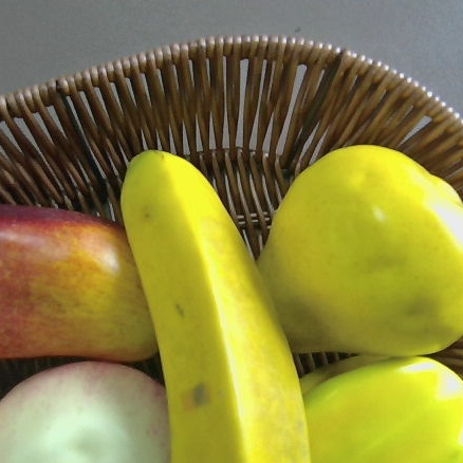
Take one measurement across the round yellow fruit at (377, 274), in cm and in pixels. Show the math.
True span ≈ 7.0 cm
Edges: (375, 353), (382, 147)
Span in pixels = sqrt((382 - 375)^2 + (353 - 147)^2) = 206 px
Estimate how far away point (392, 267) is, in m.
0.150
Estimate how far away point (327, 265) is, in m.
0.158
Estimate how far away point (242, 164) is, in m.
0.218
